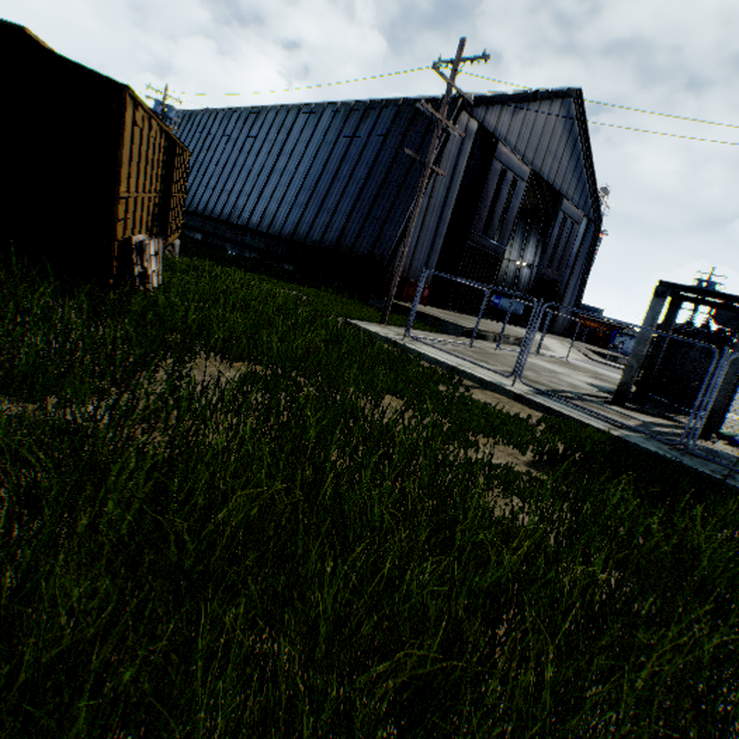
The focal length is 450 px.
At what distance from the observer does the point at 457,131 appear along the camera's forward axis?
15.0 m

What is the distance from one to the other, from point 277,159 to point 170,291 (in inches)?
1054

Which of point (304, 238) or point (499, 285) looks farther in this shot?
point (499, 285)

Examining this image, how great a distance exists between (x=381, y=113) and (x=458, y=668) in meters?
29.3

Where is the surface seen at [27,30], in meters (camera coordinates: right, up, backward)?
(-5.02, 5.03, -6.84)

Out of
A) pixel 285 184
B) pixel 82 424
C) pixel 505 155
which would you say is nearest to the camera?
pixel 82 424

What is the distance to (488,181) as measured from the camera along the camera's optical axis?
26.3 metres

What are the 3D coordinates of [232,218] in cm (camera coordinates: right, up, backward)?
(-1011, 1134, -3402)

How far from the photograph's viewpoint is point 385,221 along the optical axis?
77.5ft

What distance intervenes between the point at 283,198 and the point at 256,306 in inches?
907

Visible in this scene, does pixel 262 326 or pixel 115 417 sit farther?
pixel 262 326

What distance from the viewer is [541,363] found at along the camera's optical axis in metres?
18.0

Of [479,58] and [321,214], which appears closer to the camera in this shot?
[479,58]

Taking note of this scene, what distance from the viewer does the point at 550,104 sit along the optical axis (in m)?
28.1

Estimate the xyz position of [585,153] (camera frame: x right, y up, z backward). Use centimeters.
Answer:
(1683, 1680, -3326)

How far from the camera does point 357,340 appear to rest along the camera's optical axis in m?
10.5

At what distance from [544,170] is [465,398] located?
28450 millimetres

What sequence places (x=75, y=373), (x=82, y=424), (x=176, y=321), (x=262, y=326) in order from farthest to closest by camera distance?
(x=262, y=326) → (x=176, y=321) → (x=75, y=373) → (x=82, y=424)

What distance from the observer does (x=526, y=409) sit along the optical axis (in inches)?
372

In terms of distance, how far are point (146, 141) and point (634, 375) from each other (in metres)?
13.3

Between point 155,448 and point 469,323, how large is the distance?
1982 cm

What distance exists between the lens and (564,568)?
3.30m

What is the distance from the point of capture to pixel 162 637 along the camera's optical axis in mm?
2084
